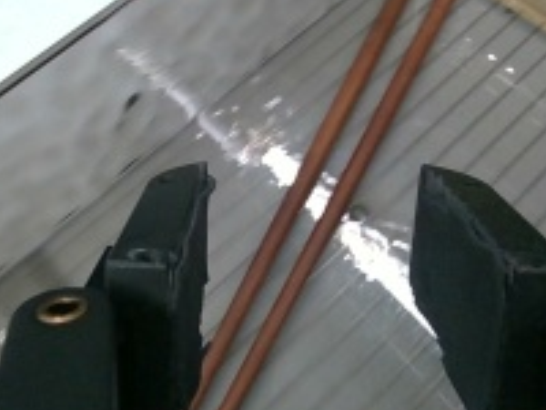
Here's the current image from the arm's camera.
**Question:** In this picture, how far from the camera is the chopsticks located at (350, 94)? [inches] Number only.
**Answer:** 9.0

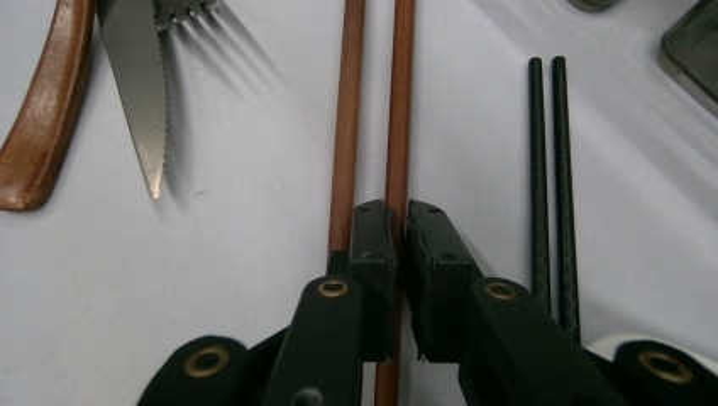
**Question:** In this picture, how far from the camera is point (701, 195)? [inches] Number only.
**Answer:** 4.6

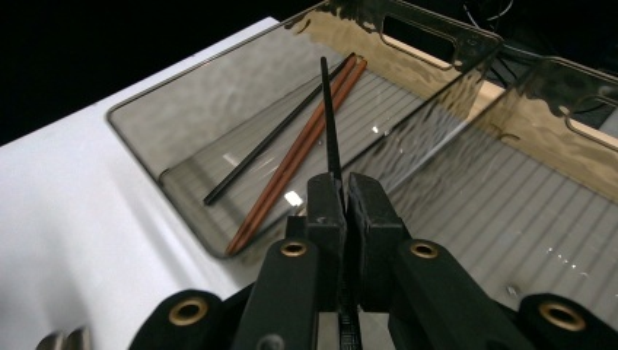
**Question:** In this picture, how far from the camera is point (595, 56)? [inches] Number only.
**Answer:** 42.9

